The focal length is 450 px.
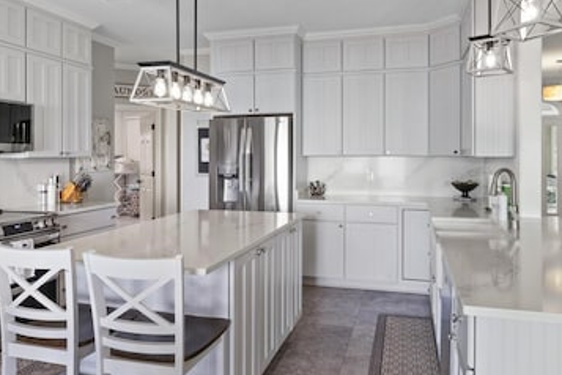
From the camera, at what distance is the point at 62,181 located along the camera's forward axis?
14.9 feet

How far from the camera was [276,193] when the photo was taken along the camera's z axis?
15.2 feet

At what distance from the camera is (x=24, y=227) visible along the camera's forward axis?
3.40 meters

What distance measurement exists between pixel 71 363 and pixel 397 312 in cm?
276

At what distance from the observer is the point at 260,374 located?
104 inches

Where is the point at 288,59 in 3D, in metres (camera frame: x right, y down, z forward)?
(0.09, -1.37, 4.61)

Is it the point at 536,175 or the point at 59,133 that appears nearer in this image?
the point at 536,175

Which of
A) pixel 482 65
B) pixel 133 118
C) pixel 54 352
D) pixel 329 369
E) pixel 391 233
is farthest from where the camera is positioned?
pixel 133 118

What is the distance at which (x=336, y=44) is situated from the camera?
473cm

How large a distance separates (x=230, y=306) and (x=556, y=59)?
563 cm

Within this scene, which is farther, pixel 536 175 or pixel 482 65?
pixel 536 175

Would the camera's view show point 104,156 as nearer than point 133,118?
Yes

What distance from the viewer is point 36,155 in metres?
3.93

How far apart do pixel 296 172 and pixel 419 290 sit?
1.69 m

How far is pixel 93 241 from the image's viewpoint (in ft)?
7.93

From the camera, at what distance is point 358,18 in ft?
13.7

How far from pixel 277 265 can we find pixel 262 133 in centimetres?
206

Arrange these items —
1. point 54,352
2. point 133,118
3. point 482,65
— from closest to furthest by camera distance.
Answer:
point 54,352 → point 482,65 → point 133,118

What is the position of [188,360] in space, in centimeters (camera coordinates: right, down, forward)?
(-36, 67, 185)

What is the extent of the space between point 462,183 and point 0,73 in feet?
13.7

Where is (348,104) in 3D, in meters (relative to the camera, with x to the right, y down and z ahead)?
(0.74, -0.91, 4.75)

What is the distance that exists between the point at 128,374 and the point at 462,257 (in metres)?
1.49

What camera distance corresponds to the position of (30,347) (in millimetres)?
1976
